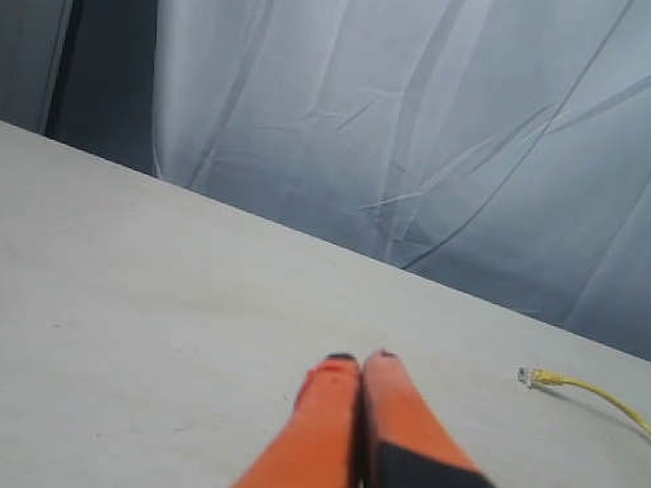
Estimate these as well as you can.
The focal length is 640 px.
Measure how far the point at [250, 382] and the point at [58, 328] are from each other. [inches] Answer: 5.1
Measure how far the point at [312, 199] and the point at [589, 163] are from each other. [inches] Answer: 13.2
Measure how far the point at [83, 30] and the point at [617, 109] are from each other. [inches] Answer: 29.8
Say whether the point at [312, 199] is located less than 72 inches from the camera that shot this. Reply YES or NO. Answer: YES
Check if the point at [250, 382] is closer to camera than the point at [83, 30]. Reply YES or NO. Answer: YES
Compute the depth of the point at [589, 163] in camera coordinates. [inches] Answer: 29.4
Looking at this photo, is the point at [177, 44] farther from the camera than the point at [58, 328]? Reply YES or NO. Answer: YES
